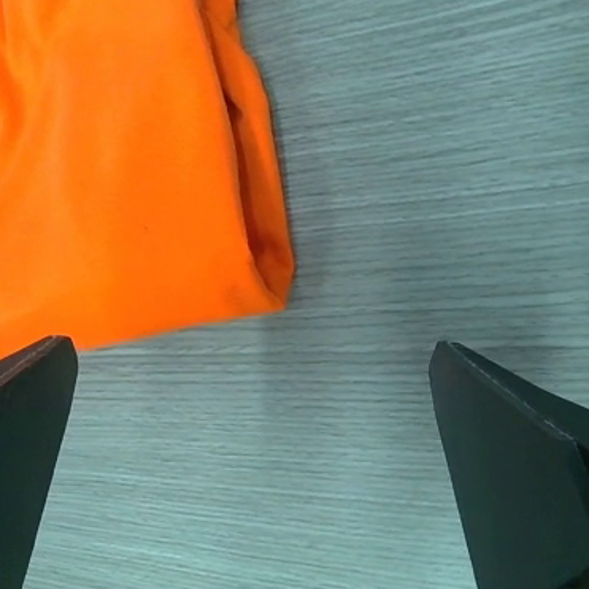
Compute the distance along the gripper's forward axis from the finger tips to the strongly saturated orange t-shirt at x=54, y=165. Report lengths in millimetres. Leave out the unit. 115
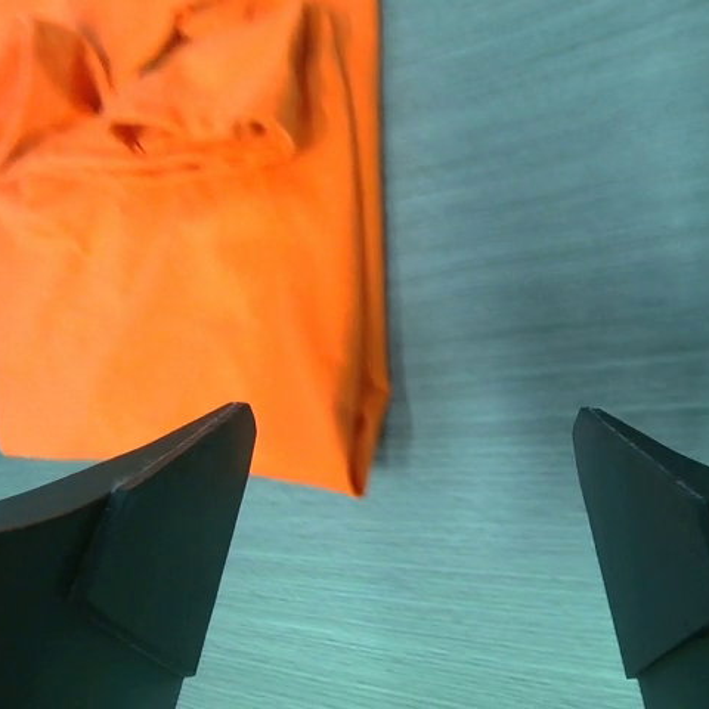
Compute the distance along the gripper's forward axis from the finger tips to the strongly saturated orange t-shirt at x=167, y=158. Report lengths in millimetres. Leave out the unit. 102
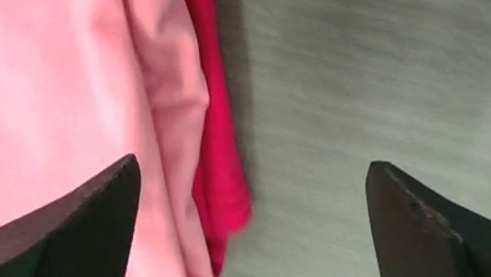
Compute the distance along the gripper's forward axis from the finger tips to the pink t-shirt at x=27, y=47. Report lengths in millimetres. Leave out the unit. 42
